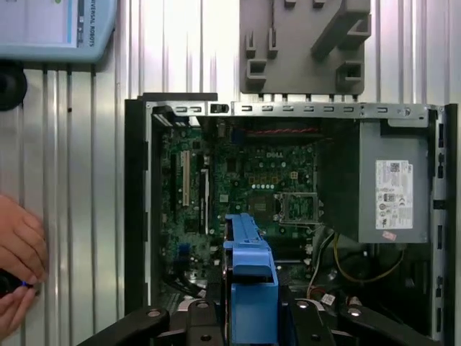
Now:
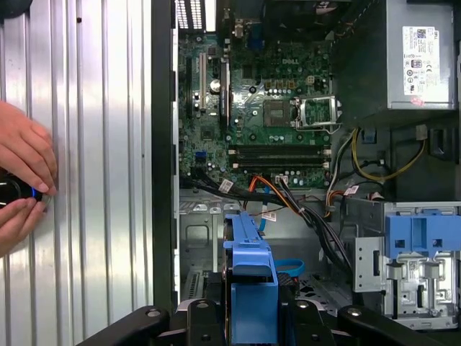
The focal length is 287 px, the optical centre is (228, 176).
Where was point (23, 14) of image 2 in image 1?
[17, 107]
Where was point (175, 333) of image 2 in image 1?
on the gripper
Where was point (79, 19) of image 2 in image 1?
[70, 109]
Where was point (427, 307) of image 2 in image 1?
out of view
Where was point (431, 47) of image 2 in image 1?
[404, 181]
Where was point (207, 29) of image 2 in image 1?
[191, 124]
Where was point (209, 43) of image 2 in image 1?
[193, 137]
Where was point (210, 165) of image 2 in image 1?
[193, 259]
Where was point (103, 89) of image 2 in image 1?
[92, 178]
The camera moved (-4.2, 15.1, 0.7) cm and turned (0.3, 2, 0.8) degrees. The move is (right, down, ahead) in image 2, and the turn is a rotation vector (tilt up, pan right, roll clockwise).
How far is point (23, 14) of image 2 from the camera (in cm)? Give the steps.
Match in image 1: (17, 107)
Lens distortion: small
With the camera's turn undone = (17, 107) rotated by (-0.3, -2, -0.8) degrees = (0, 110)
Parallax in y = 110 − 14 = 96 px
Pixels from centre = 110 − 176 = -66 px
Depth = (focal length × move down − pixels from centre × move ahead) ÷ parallax = (287 × 15.1 − (-66) × 0.7) ÷ 96 = (4333.7 − (-46.2)) ÷ 96 = 4379.9 ÷ 96 = 45.6 cm
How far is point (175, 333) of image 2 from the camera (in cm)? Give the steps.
Match in image 1: it moves with the camera, so can't triangulate
Estimated depth ≈ 10.2 cm
